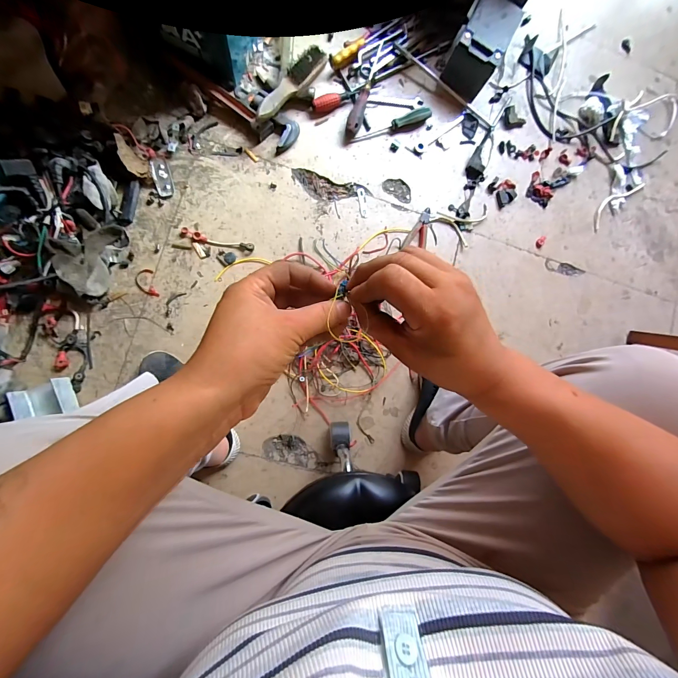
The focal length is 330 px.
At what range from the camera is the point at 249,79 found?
69.5 cm

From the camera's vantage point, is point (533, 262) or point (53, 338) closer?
point (53, 338)

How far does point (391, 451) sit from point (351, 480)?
22.7cm

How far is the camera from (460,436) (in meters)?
0.534

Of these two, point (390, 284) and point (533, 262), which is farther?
point (533, 262)

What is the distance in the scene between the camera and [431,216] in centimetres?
73.4

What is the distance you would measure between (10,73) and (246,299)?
707 millimetres

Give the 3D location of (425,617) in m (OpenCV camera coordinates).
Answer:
(0.050, 0.159, 0.186)

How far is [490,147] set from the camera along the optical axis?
767mm

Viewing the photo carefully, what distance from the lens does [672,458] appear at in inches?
8.91

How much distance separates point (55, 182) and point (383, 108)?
667 millimetres

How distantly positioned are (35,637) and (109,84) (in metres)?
0.813

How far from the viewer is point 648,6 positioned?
0.879 meters

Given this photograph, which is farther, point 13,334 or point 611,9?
point 611,9

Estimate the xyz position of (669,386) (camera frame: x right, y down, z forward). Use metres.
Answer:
(0.282, 0.040, 0.279)

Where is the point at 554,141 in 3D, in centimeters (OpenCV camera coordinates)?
(52.3, -48.0, 79.1)

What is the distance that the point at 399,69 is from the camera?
2.462ft

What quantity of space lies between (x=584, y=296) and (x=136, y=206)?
100.9 centimetres

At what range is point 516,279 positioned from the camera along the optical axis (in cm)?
75.9

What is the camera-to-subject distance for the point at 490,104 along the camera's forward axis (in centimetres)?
77.4

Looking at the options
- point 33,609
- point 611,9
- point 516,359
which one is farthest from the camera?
point 611,9

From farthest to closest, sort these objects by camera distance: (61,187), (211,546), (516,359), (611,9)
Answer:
1. (611,9)
2. (61,187)
3. (211,546)
4. (516,359)

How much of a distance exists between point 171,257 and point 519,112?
0.870 meters
